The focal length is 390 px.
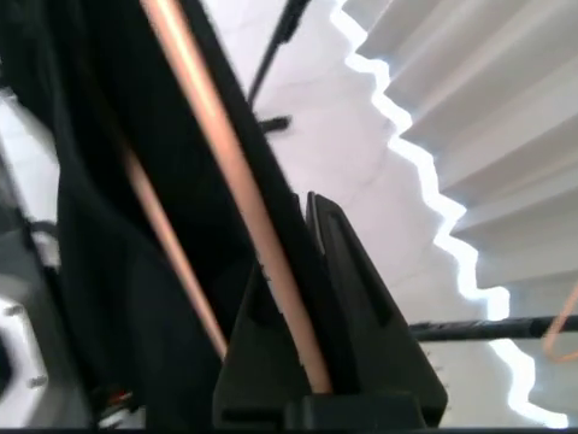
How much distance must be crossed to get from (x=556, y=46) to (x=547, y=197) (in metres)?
0.379

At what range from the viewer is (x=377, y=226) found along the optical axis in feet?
4.445

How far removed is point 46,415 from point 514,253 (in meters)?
1.293

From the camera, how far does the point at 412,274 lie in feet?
4.395

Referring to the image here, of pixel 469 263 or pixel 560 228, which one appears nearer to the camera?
pixel 560 228

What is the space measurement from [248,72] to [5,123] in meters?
0.764

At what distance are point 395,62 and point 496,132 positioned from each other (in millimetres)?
471

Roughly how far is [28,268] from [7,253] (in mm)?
24

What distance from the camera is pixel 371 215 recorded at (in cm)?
136.1

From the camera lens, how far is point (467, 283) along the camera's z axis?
1.381m

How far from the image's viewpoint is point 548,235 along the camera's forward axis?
1.127 metres

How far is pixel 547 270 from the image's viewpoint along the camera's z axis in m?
1.156

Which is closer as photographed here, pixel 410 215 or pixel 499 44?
pixel 499 44

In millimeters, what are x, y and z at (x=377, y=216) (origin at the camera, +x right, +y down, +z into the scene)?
(301, -3, 1365)

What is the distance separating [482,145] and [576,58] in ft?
1.128

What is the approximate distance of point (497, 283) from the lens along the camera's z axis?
1.311 m

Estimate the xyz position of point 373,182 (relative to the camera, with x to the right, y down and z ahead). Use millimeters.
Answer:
(296, -122, 1398)

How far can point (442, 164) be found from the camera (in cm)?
141.1

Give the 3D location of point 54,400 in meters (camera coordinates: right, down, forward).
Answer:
(-0.195, 0.153, 0.315)

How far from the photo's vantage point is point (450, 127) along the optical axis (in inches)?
52.57

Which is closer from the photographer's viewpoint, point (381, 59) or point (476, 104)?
point (476, 104)
